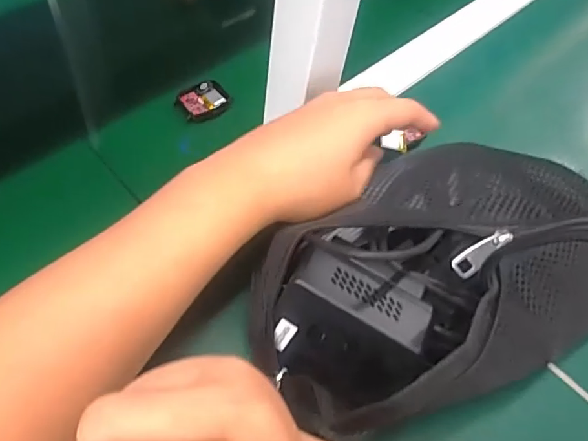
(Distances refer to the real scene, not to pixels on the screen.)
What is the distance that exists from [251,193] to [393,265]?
9.5cm

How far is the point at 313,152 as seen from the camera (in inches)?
11.17

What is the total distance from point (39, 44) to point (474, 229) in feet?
3.999

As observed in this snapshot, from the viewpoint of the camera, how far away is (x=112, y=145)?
1.332 feet

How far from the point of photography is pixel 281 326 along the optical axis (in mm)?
291

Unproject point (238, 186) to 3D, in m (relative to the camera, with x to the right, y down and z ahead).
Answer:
(-0.029, -0.018, 0.257)

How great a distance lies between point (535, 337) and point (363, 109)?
6.44 inches

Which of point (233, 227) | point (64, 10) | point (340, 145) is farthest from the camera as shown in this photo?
point (64, 10)

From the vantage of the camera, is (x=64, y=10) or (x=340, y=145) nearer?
(x=340, y=145)

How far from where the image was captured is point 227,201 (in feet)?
0.827

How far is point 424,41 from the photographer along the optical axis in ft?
1.806

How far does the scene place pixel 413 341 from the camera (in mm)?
268

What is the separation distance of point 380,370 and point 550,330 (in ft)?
0.363

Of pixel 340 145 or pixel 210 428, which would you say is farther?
pixel 340 145

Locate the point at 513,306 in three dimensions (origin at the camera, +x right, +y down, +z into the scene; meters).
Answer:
(0.123, 0.048, 0.308)

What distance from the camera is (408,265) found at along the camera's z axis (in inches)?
12.85

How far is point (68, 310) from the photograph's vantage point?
21.1 cm

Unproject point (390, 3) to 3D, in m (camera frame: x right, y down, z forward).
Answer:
(0.409, -0.932, 2.166)

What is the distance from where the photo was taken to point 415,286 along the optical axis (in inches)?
11.57

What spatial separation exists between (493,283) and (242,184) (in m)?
0.142

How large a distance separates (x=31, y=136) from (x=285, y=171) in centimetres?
116.9

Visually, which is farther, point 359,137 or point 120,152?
point 120,152

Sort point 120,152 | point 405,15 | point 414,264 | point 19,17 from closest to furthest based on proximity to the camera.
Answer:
point 414,264, point 120,152, point 19,17, point 405,15
